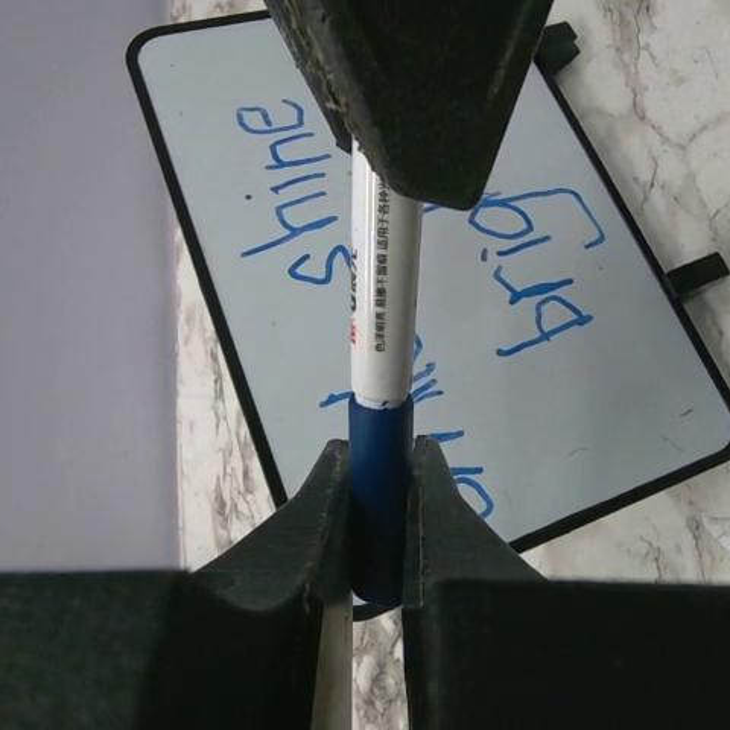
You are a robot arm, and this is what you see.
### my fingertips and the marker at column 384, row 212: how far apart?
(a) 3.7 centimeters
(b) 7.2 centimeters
b

